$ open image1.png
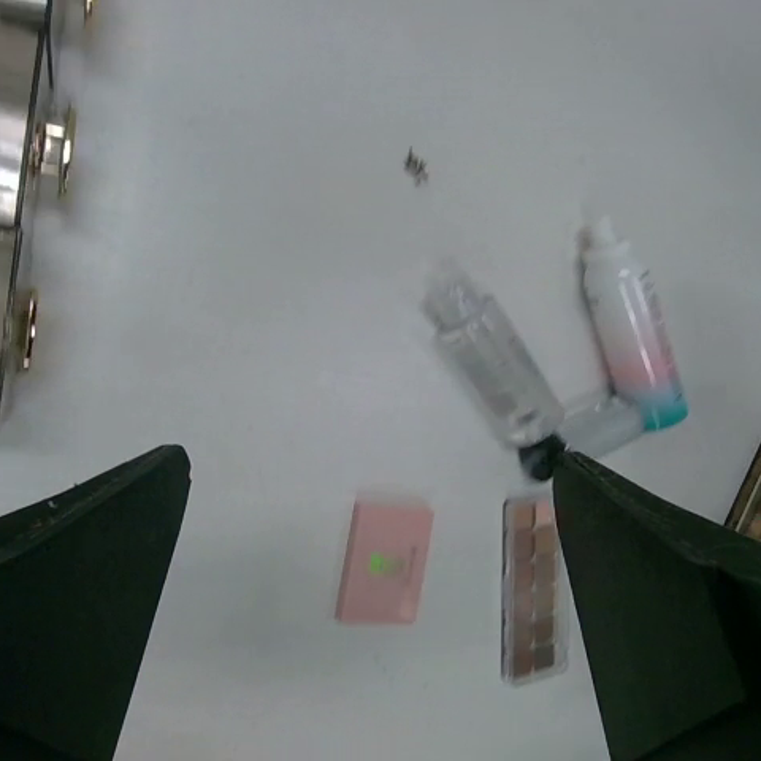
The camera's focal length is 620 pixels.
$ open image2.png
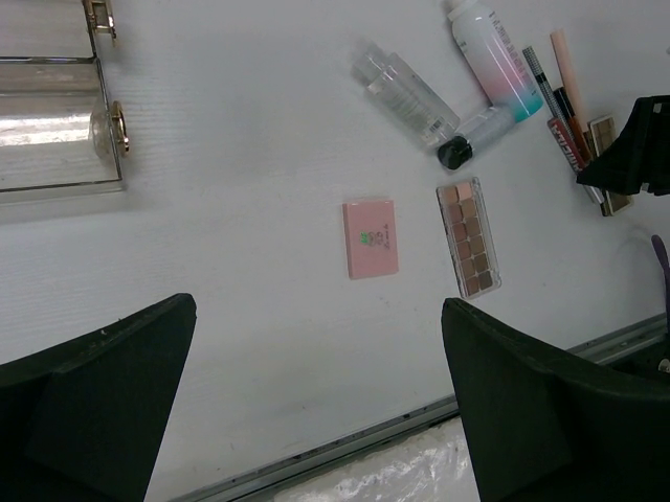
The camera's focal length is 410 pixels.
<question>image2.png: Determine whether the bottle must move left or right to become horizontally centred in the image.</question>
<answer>left</answer>
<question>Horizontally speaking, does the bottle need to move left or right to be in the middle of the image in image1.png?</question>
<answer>left</answer>
